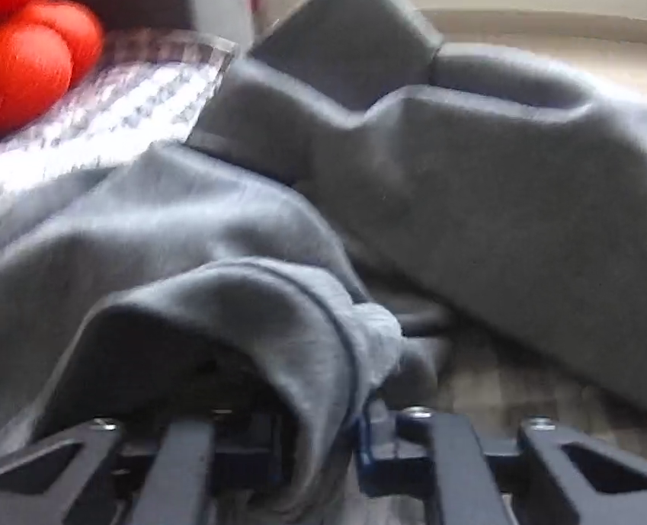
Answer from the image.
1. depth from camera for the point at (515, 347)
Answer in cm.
19.0
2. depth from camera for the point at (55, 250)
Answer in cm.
16.4
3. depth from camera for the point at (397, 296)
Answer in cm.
19.6
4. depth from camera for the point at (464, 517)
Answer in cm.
6.4
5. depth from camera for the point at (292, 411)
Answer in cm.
10.1
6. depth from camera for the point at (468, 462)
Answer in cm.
7.9
